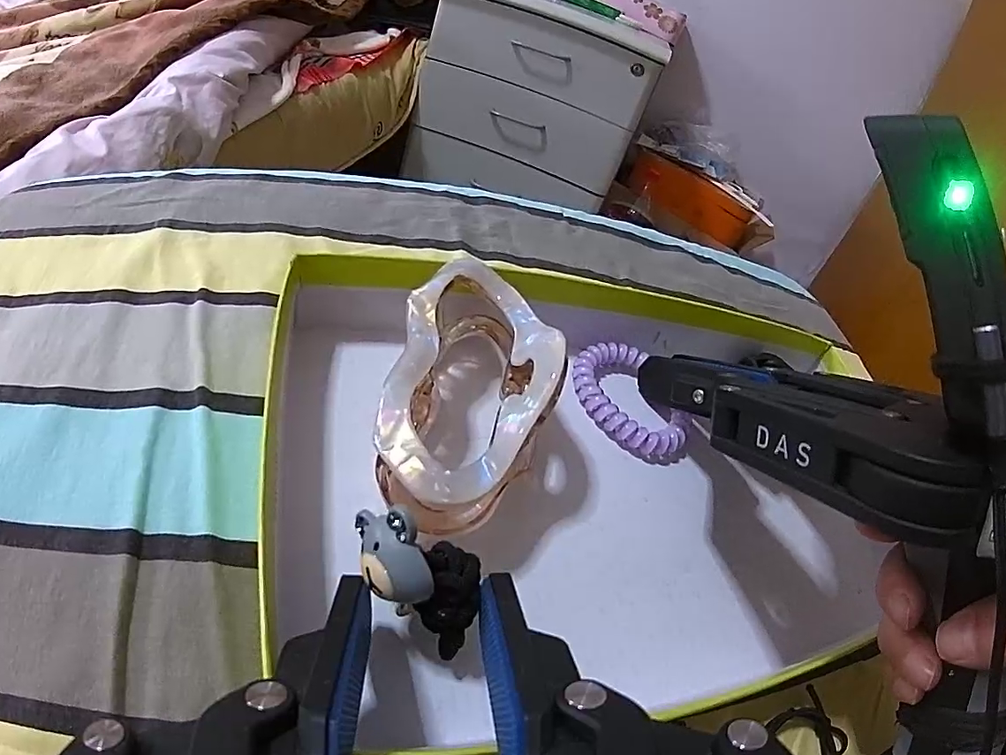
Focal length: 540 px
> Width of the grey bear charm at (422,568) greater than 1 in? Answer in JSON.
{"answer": false}
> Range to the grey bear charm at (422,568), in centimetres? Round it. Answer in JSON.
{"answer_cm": 11}
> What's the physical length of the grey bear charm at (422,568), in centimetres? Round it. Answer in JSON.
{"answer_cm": 2}
